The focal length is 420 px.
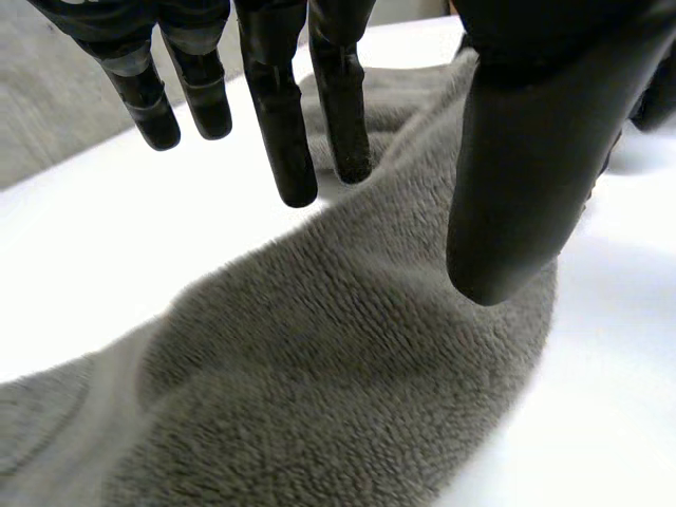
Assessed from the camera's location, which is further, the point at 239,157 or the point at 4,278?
the point at 239,157

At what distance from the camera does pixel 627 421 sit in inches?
5.57

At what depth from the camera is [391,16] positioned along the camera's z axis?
3.598 feet

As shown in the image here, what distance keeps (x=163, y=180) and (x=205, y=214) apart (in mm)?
121

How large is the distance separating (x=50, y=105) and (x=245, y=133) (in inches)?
12.11

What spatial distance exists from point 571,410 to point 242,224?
0.780 ft

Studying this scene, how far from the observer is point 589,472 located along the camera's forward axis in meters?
0.132

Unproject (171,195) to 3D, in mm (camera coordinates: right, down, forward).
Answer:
(-155, -57, 384)

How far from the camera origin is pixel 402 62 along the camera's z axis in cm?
60.3

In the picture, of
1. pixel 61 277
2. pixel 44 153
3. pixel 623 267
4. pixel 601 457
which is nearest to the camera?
pixel 601 457

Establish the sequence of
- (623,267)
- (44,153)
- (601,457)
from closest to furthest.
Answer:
1. (601,457)
2. (623,267)
3. (44,153)

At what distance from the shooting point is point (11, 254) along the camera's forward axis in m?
0.363

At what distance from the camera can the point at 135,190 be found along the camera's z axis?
1.364 feet

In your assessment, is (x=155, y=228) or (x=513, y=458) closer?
(x=513, y=458)

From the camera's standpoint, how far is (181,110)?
66.6 centimetres

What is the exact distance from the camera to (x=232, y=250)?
0.284 metres

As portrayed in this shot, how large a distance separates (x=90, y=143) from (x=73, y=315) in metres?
0.453

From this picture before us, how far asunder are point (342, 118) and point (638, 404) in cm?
14.7

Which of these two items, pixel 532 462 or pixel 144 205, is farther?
pixel 144 205

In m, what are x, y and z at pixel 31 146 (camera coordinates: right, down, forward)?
(-0.419, -0.151, 0.559)

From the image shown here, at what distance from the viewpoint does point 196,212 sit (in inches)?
13.48

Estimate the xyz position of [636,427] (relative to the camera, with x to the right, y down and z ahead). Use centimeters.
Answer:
(10.1, 5.8, 14.0)
